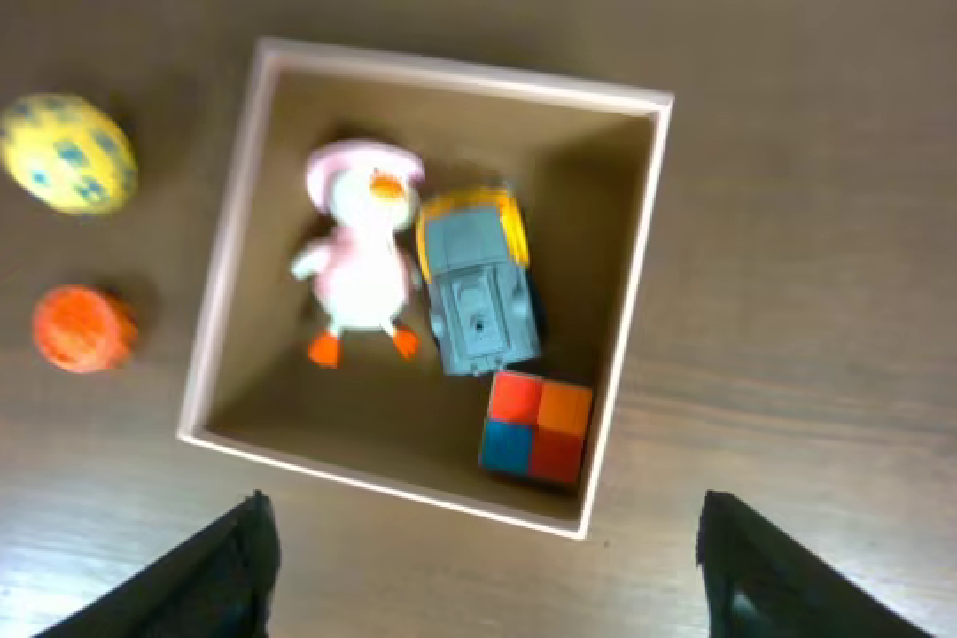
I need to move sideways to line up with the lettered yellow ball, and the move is 24.0 cm left.
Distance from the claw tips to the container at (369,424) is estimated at 26.8 cm.
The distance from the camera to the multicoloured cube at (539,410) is 28.8 cm.
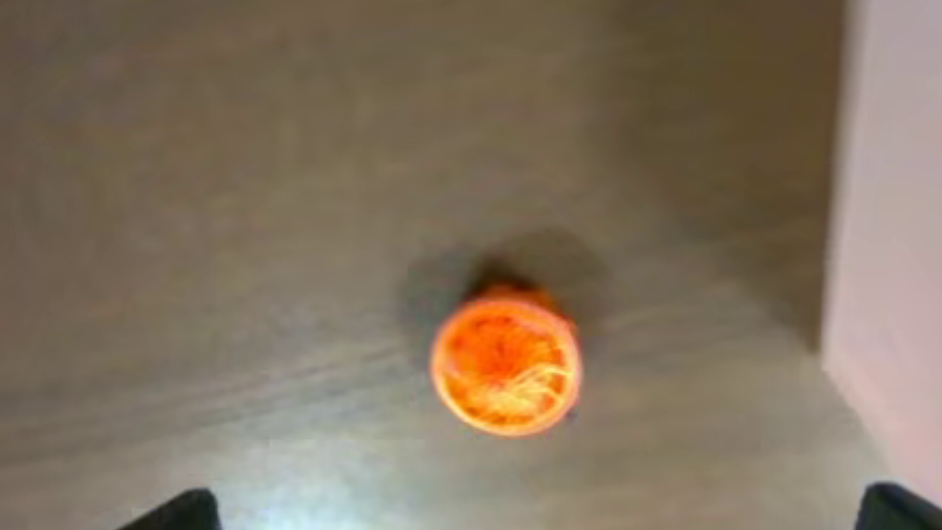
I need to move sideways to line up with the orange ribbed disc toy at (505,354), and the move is 1.4 cm left.
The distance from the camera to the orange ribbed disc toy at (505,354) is 23.9 cm.
